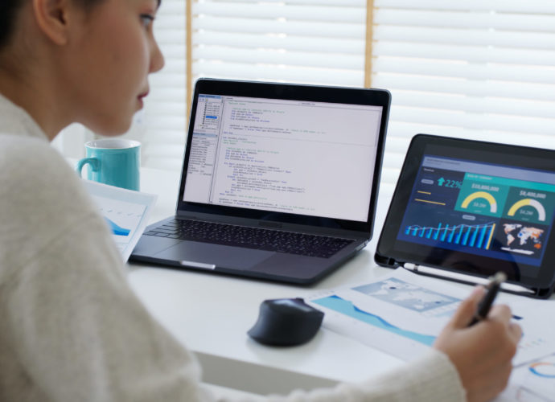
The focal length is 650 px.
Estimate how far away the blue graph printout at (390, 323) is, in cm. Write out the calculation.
Edges: (310, 299), (432, 344)
Physical span ≈ 17.6 cm
Apparent span = √((432 - 310)² + (344 - 299)²) = 130 px
Distance = focal length × physical span / apparent span = 650 × 17.6 / 130 = 88.0 cm
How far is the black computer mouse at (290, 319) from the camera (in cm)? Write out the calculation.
Edges: (247, 331), (318, 330)
Physical span ≈ 8.7 cm
Apparent span = √((318 - 247)² + (331 - 330)²) = 71 px
Distance = focal length × physical span / apparent span = 650 × 8.7 / 71 = 79.6 cm
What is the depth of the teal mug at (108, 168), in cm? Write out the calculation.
Edges: (77, 164), (140, 164)
Physical span ≈ 13.3 cm
Apparent span = 140 - 77 = 63 px
Distance = focal length × physical span / apparent span = 650 × 13.3 / 63 = 137.2 cm
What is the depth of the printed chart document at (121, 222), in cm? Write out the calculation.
Edges: (83, 179), (127, 261)
Physical span ≈ 16.5 cm
Apparent span = √((127 - 83)² + (261 - 179)²) = 93 px
Distance = focal length × physical span / apparent span = 650 × 16.5 / 93 = 115.3 cm
